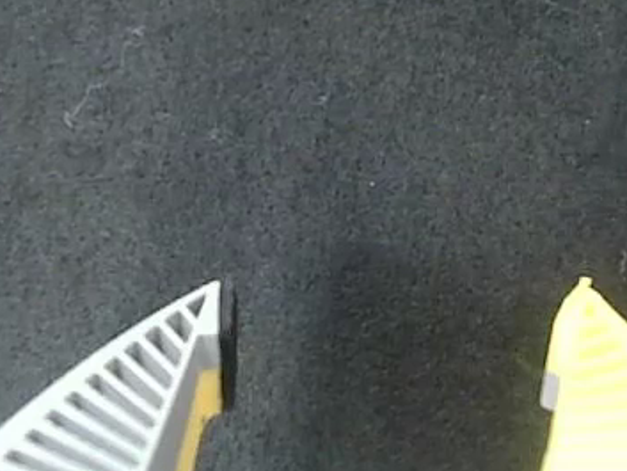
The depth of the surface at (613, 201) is 15.9 centimetres.
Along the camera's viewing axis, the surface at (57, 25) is 17.7 centimetres out.
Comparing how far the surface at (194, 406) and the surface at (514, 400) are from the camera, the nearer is the surface at (194, 406).
